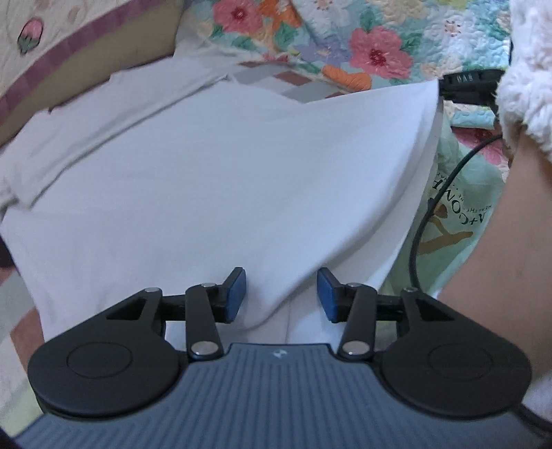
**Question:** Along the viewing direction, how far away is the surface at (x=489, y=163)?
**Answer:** Its depth is about 0.370 m.

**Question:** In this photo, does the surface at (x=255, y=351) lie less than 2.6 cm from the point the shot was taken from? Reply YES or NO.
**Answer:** NO

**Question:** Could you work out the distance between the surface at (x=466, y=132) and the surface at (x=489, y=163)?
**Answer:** approx 0.101 m

